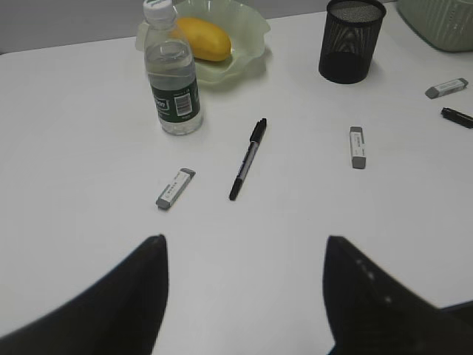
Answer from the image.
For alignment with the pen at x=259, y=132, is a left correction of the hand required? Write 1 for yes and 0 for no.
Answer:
0
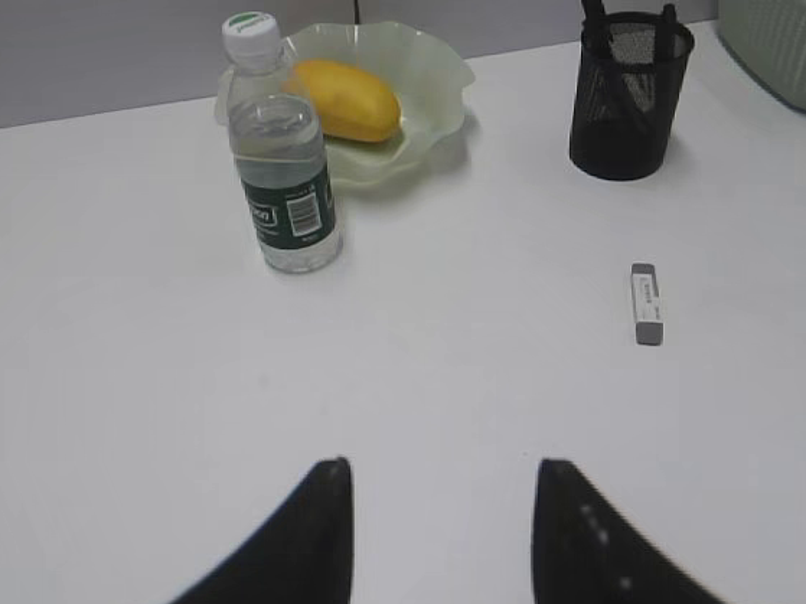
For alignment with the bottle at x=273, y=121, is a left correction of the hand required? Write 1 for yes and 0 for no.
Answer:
1
